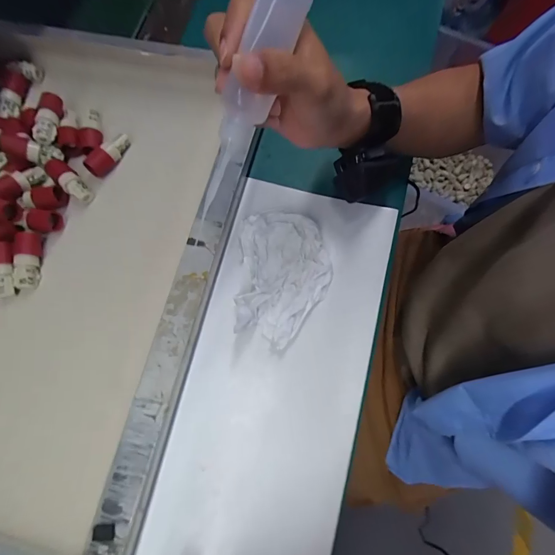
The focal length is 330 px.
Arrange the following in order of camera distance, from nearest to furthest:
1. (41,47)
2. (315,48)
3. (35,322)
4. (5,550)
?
(315,48) → (5,550) → (35,322) → (41,47)

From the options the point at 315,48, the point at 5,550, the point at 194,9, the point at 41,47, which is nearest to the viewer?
the point at 315,48

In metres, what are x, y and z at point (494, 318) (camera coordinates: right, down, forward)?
(0.197, 0.037, 0.300)

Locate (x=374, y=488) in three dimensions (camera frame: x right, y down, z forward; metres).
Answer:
(0.136, 0.297, 0.466)

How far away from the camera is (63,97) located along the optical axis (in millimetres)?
374

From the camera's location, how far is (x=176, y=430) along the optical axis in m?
0.294

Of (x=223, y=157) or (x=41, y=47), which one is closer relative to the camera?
(x=223, y=157)

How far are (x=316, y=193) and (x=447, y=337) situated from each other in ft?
0.696

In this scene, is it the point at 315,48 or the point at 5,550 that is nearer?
the point at 315,48

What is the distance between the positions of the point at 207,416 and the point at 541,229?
1.062 ft

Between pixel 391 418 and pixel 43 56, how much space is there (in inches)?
25.02

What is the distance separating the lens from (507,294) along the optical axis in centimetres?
28.7

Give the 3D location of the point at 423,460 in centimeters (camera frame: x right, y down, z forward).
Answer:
(18.4, 23.0, 41.8)

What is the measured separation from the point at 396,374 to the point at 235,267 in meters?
0.281

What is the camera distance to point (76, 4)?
50.3 cm

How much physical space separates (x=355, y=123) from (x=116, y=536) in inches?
14.29

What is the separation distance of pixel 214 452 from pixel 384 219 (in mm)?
279

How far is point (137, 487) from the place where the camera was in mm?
257

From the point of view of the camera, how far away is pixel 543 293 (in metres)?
0.256

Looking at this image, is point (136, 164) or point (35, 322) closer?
point (35, 322)

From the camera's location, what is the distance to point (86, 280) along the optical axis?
1.155 ft

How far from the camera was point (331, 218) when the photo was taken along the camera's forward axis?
35.3 cm

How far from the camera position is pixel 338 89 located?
0.222 m
